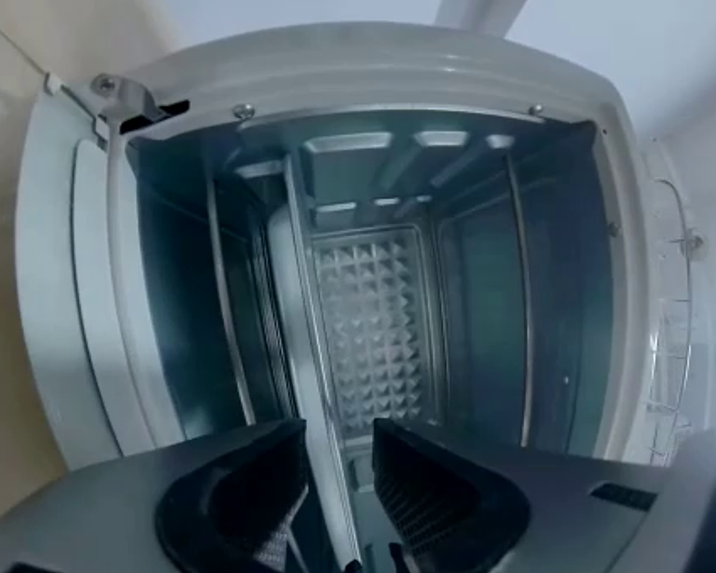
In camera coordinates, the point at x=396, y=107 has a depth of 8.7 cm.
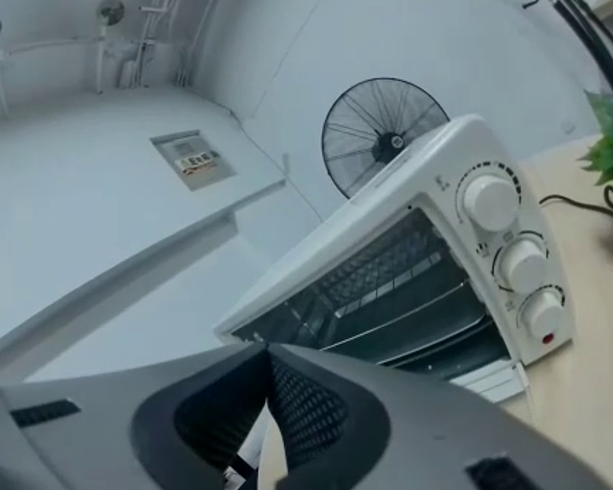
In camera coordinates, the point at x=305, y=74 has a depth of 136.7 cm.
